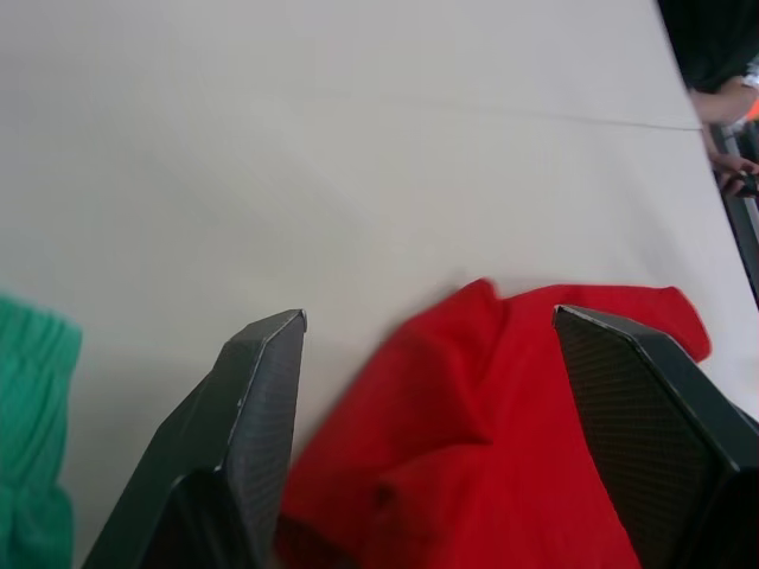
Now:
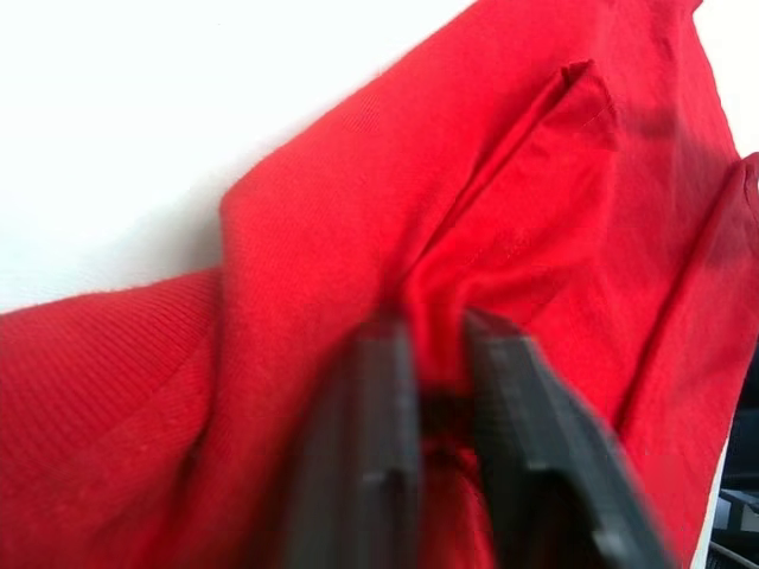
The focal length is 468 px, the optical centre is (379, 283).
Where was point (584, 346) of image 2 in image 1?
out of view
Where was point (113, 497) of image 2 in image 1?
out of view
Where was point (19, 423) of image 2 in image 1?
out of view
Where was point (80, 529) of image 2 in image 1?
out of view
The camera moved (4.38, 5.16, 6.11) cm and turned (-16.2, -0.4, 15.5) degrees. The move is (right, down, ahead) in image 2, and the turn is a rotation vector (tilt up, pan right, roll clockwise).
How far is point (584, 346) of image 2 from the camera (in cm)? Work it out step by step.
Match in image 1: out of view, so can't triangulate
Depth ≈ 12.8 cm
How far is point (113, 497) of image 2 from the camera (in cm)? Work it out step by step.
Match in image 1: out of view, so can't triangulate
Depth ≈ 5.8 cm
